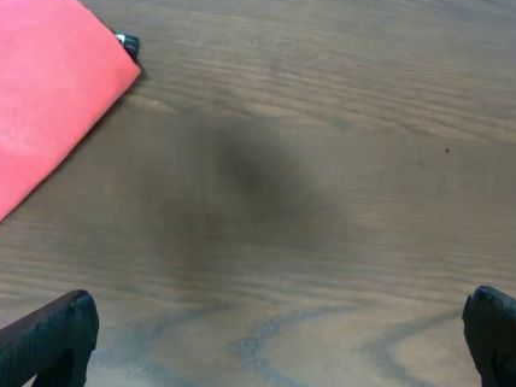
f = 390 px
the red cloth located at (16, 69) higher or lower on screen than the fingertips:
Higher.
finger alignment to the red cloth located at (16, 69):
21.6cm left / 0.8cm up.
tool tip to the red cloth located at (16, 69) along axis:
24.8cm.
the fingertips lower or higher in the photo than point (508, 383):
Higher.
